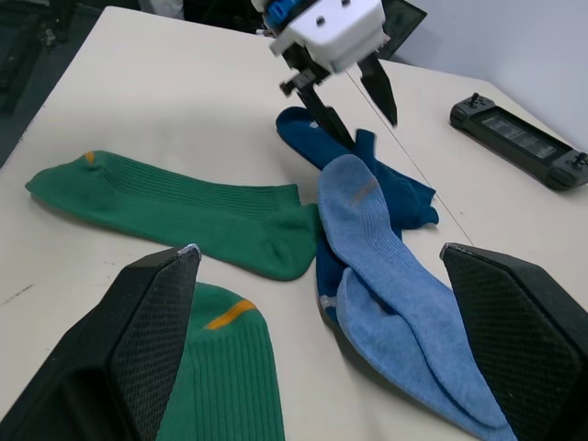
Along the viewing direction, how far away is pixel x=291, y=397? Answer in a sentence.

In this image, the depth of pixel x=291, y=397 is roughly 19.5 cm.

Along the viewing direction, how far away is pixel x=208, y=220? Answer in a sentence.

In this image, the depth of pixel x=208, y=220 is roughly 27.4 cm.

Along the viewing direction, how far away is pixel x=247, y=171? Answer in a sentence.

In this image, the depth of pixel x=247, y=171 is roughly 33.9 cm.

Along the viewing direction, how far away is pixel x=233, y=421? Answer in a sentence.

In this image, the depth of pixel x=233, y=421 is roughly 17.5 cm.

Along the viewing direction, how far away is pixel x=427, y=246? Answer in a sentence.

In this image, the depth of pixel x=427, y=246 is roughly 32.4 cm.

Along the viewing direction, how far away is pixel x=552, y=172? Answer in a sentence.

In this image, the depth of pixel x=552, y=172 is roughly 47.4 cm.

